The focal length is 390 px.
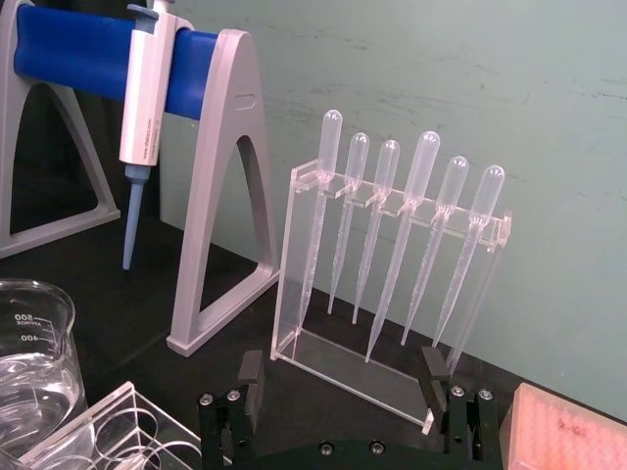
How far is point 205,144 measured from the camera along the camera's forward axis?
0.987 ft

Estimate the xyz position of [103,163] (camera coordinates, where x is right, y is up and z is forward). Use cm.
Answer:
(-47.0, 16.4, 86.1)

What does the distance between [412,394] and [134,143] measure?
0.321 m

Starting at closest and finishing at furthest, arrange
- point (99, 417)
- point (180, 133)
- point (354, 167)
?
point (99, 417)
point (354, 167)
point (180, 133)

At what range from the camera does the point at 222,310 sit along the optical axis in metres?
0.402

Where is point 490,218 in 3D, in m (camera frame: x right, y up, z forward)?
(0.117, 0.011, 0.253)

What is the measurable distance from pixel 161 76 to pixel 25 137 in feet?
2.058

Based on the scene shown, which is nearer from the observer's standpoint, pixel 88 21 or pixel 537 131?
pixel 88 21

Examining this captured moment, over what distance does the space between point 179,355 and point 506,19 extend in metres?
0.585

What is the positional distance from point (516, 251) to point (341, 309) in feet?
1.154

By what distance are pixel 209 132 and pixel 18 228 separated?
39.7 centimetres

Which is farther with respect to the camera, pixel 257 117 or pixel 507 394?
pixel 507 394

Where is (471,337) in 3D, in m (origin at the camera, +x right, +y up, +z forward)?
(0.301, -0.193, 0.727)

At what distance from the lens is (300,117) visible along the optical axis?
74.1cm

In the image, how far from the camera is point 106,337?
379 mm

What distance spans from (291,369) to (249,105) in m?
0.241

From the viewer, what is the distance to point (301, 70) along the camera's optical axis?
2.319 feet

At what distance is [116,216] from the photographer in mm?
579

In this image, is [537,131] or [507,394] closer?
[507,394]

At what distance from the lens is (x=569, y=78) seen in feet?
1.661

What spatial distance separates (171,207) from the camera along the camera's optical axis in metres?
1.019

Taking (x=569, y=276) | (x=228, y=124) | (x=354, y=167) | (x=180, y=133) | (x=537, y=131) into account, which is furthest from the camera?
(x=180, y=133)

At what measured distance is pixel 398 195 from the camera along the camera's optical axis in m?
0.283
